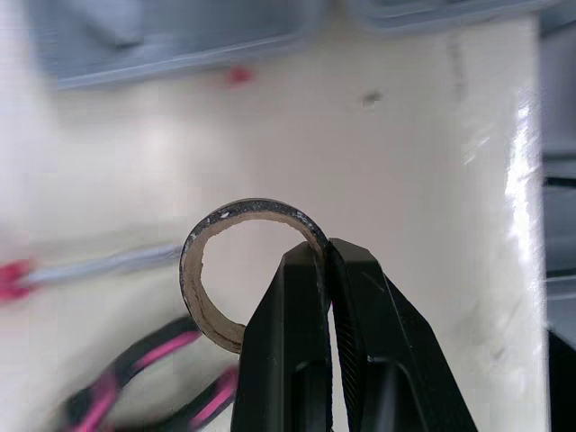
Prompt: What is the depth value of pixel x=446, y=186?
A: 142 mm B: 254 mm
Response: A: 142 mm

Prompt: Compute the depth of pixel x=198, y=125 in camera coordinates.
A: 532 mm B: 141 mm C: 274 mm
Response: B: 141 mm

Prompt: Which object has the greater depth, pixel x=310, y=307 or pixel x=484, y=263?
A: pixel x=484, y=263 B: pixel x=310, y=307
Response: A: pixel x=484, y=263

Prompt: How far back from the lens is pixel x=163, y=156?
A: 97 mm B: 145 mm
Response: B: 145 mm

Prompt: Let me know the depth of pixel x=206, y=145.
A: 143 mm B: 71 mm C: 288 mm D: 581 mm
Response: A: 143 mm

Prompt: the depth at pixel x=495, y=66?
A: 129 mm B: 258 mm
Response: A: 129 mm

